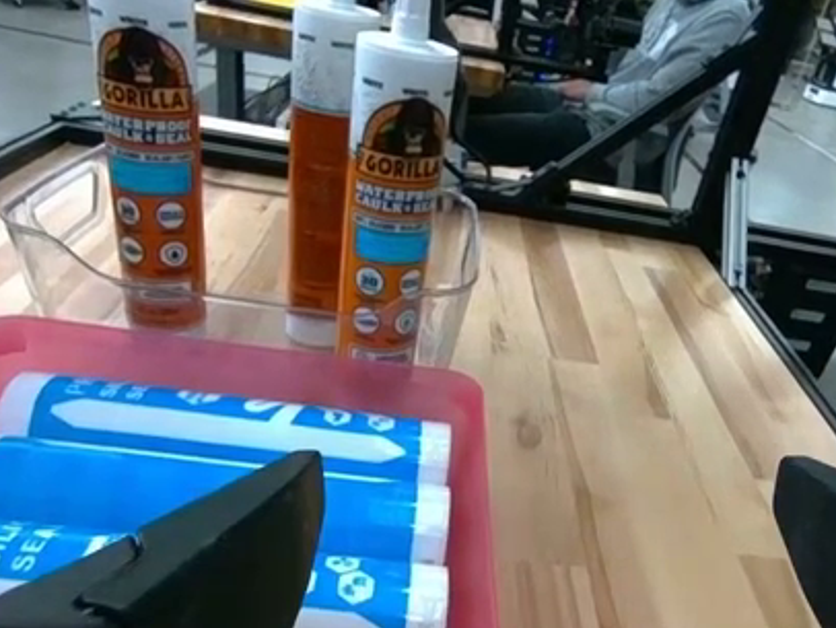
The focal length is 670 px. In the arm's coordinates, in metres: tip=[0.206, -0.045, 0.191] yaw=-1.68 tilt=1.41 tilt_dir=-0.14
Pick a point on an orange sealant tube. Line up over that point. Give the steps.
Orange sealant tube: at (145, 46)
Where the gripper would land: below the picture
Error right in the picture ≈ -0.202 m
Error up in the picture ≈ 0.288 m
Picture right, in the arm's axes = (cos(yaw), sin(yaw)) = (cos(-1.68), sin(-1.68)) = (-0.109, -0.994)
Picture up, in the arm's axes = (-sin(yaw), cos(yaw)) = (0.994, -0.109)
Move = error right × picture right + error up × picture up = -0.202 × (-0.109, -0.994) + 0.288 × (0.994, -0.109) = (0.308, 0.169) m
Goal = tip + move = (0.206, -0.045) + (0.308, 0.169) = (0.514, 0.124) m
Distance to move = √(0.308² + 0.169²) = 0.351 m
Lined up before the move (within 0.02 m)? 0.351 ≥ 0.02, so no
